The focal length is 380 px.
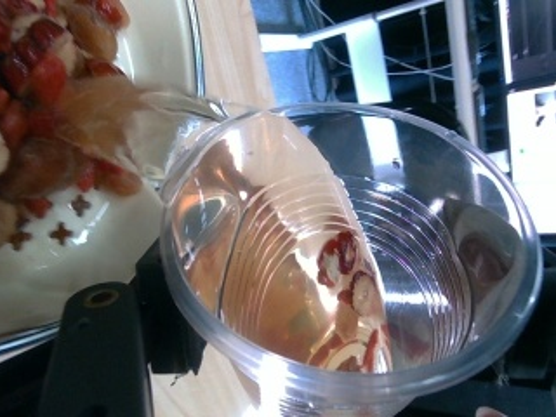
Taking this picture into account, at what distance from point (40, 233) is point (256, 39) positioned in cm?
36.4

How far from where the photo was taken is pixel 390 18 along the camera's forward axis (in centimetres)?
160.7

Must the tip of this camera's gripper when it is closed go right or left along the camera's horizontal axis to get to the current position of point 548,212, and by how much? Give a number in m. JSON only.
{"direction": "right", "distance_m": 1.228}

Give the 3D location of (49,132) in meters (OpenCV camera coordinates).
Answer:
(-0.056, -0.019, 0.095)

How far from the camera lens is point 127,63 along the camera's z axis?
0.480ft

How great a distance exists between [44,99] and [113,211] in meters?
0.044

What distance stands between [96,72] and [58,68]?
18mm

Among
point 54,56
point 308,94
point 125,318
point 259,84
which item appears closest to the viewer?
point 125,318

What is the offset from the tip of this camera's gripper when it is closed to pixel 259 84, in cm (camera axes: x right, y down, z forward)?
(-3.3, -14.3, 30.3)

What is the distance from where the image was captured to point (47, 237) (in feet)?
0.363

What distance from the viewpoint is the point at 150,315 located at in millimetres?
74

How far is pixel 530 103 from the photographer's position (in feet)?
4.970

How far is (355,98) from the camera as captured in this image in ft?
6.711

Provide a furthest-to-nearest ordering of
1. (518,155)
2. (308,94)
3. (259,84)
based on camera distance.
(308,94)
(518,155)
(259,84)

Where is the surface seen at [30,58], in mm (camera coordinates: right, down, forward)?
(-55, -33, 86)

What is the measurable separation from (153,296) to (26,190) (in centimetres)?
4.7

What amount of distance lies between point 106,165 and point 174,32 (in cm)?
6.0

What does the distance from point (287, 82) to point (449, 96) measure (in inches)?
30.91

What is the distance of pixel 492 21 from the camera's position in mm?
1420

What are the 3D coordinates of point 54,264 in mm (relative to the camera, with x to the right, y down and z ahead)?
(-66, 17, 115)

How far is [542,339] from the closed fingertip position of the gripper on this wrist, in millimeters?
59

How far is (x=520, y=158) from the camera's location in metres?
1.615

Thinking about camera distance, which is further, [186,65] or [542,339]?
[186,65]

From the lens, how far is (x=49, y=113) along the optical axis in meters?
0.094

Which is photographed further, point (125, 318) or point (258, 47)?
point (258, 47)

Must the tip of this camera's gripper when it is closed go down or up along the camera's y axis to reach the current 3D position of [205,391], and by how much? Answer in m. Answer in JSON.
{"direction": "down", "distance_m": 0.145}

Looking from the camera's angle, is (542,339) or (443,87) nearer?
(542,339)
